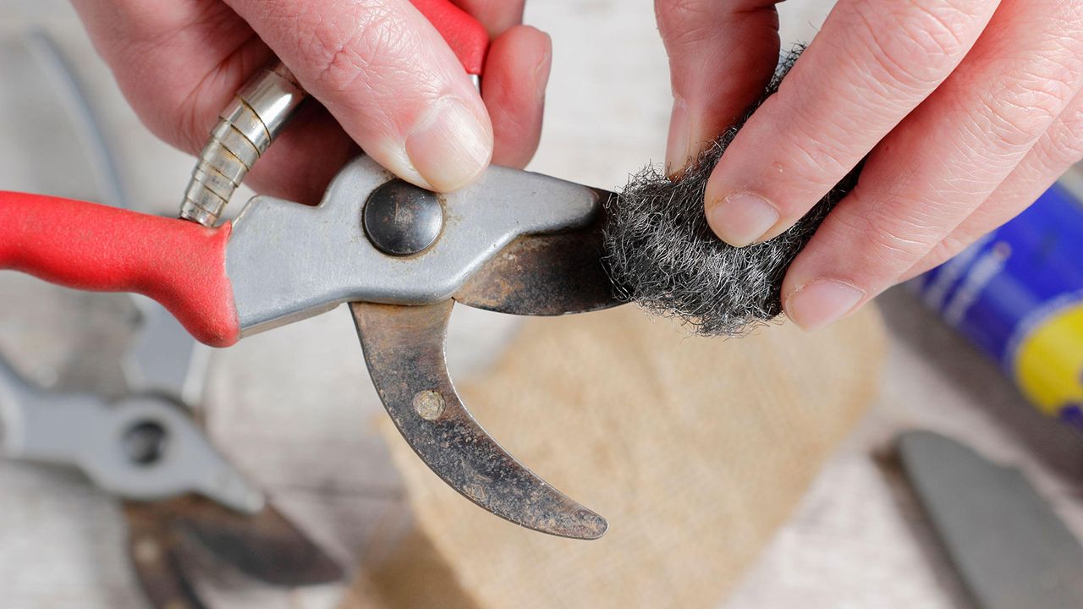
(1) What's the range from the camera to the metal spring at x=240, y=142?
Solution: 233 millimetres
(2) What's the range from the camera to the surface at x=670, y=296?
Solution: 221 millimetres
(3) What's the range from the camera to the metal blade at x=452, y=422?
Solution: 225 millimetres
